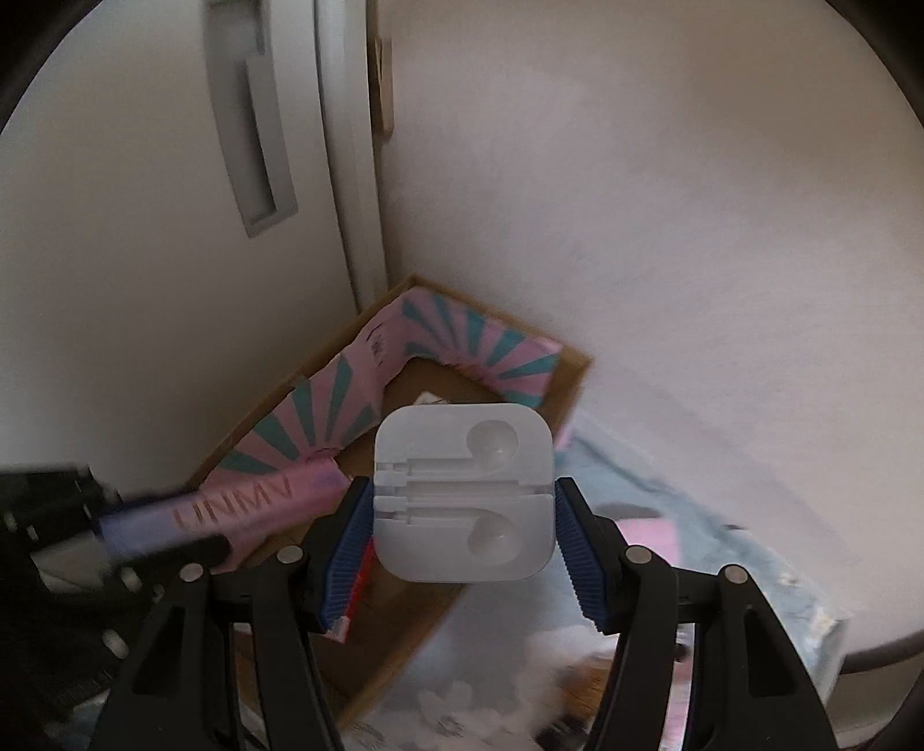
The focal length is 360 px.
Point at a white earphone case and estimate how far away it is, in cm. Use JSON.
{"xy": [465, 494], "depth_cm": 9.5}
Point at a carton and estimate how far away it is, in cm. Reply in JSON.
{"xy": [243, 509], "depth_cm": 13.7}
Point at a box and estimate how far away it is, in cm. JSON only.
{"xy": [393, 630], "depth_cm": 23.2}
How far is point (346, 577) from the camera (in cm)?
7.6
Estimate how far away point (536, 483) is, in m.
0.097
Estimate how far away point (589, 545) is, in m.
0.075
